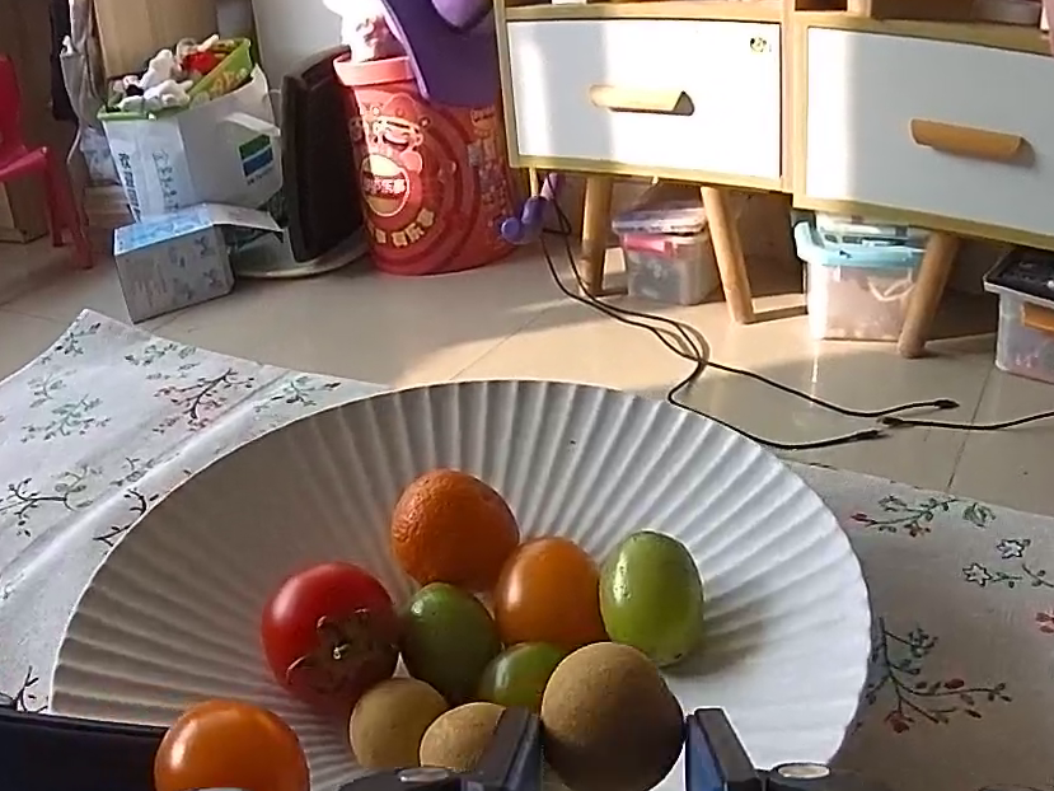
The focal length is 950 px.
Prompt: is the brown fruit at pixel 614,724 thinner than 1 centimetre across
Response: no

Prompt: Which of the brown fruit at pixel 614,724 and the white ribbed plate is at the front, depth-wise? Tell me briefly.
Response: Looks like the brown fruit.

